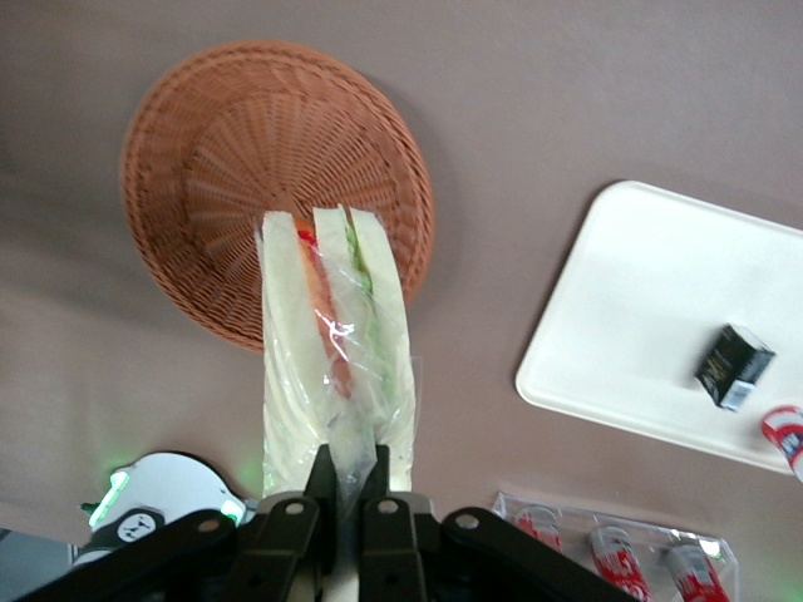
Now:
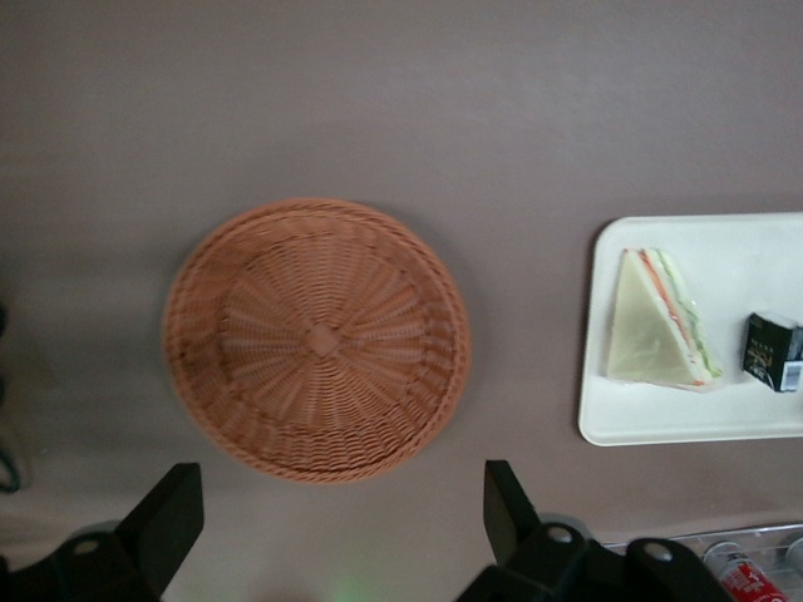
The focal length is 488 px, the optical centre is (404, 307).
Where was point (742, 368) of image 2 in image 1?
[694, 374]
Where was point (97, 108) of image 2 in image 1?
out of view
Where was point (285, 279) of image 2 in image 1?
[265, 133]
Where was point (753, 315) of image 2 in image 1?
[727, 326]
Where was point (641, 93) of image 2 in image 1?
[703, 45]
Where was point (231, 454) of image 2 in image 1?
[166, 293]
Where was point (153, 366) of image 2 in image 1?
[114, 184]
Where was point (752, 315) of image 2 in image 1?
[726, 326]
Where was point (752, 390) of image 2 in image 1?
[695, 398]
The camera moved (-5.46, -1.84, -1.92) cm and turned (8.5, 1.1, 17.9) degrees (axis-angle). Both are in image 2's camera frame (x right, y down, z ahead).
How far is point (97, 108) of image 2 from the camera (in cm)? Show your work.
In image 1: out of view, so can't triangulate
Depth by eye ~ 44.9 cm
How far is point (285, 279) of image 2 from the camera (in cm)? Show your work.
In image 1: (265, 133)
Lens distortion: small
With the camera's turn undone = (265, 133) rotated by (-8.5, -1.1, -17.9) degrees = (225, 259)
Parallax in x = 225 - 285 = -60 px
Pixels from centre = 225 - 404 = -179 px
Depth = (focal length * move right - pixels from centre * move ahead) / parallax = (488 * (-5.46) - (-179) * (-1.92)) / (-60) = (-2664.48 - 343.68) / (-60) = -3008.16 / (-60) = 50.1 cm
